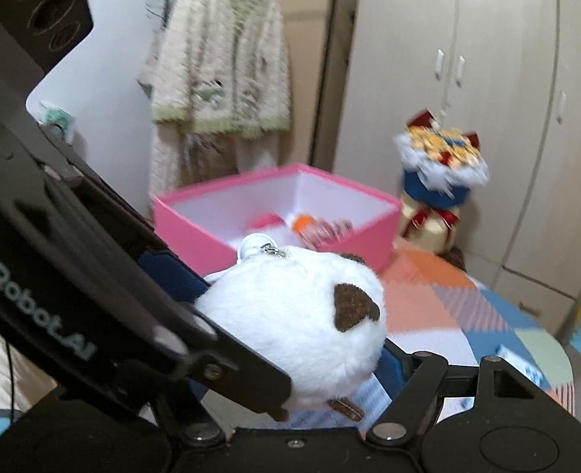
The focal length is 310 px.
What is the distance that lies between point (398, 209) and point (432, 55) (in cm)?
76.1

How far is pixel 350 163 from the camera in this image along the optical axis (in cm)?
112.5

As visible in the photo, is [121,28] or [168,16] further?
[168,16]

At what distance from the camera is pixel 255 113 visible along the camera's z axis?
1.178 meters

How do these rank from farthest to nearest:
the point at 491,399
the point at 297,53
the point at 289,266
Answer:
1. the point at 297,53
2. the point at 289,266
3. the point at 491,399

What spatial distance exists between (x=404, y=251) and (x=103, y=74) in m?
1.478

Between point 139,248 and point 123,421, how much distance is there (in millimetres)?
96

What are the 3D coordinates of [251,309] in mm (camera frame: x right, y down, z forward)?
(-14, 26, 110)

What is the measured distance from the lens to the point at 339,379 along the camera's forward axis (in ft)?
0.337

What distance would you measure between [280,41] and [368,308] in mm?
1255

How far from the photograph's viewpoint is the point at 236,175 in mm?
1530

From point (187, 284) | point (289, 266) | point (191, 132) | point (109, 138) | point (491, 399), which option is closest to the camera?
point (491, 399)

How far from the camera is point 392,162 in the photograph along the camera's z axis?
103.8 cm

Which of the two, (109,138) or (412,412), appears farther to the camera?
(109,138)

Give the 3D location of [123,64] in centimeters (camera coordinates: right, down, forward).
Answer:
(-79.7, -85.2, 121.4)

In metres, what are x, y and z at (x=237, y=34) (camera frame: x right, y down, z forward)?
(-0.193, -0.745, 0.979)

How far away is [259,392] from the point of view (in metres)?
0.090

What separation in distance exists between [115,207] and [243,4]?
1.186 m

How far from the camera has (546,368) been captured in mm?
311

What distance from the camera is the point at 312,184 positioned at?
1.795 feet

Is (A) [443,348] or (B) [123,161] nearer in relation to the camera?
(A) [443,348]

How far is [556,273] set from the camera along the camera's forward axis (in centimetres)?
80.6

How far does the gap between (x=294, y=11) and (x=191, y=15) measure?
490mm
